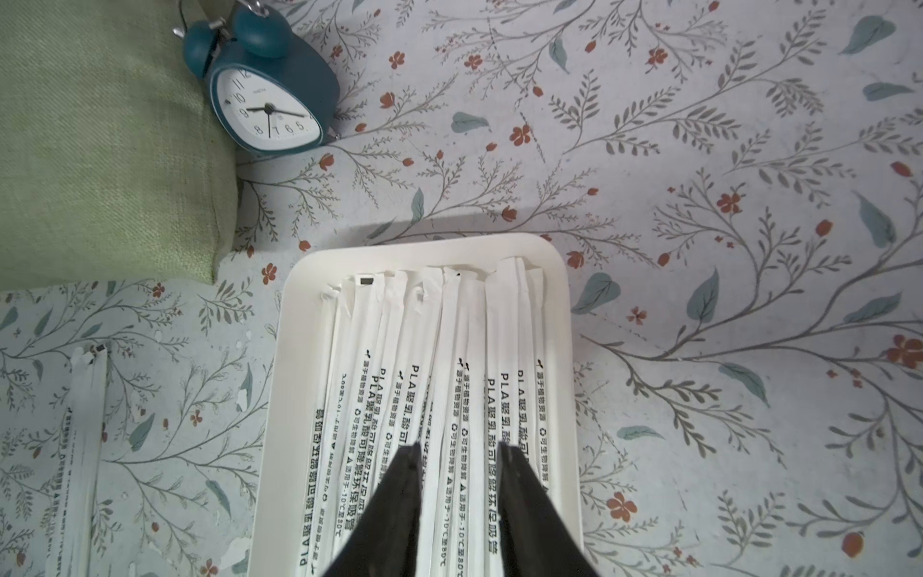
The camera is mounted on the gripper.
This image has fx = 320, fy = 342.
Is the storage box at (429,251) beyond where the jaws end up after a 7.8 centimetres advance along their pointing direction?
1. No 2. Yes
2
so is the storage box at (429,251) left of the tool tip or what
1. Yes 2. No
1
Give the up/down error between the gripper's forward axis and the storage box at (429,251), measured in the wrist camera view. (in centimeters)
Up by 1.0 centimetres.
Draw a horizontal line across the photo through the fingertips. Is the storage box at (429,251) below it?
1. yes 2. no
2
